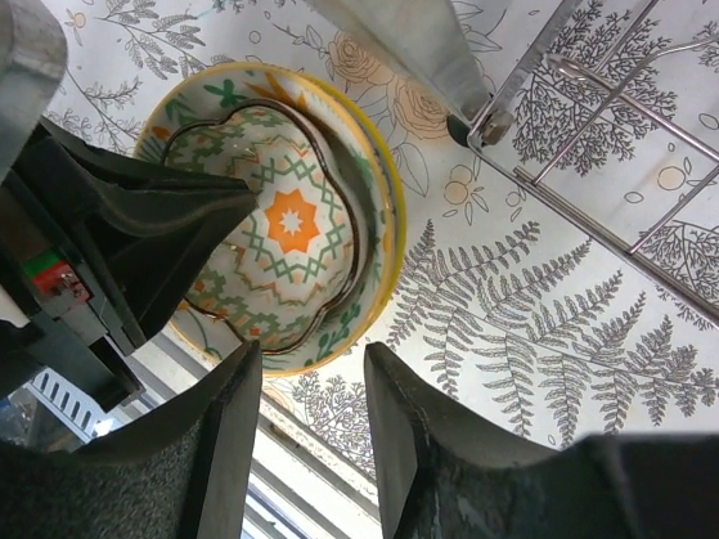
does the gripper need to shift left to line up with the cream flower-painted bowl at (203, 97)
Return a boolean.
True
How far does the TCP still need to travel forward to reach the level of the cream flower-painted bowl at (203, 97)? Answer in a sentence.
Looking down the gripper's axis, the fingertips are behind the cream flower-painted bowl at (203, 97) by 0.097 m.
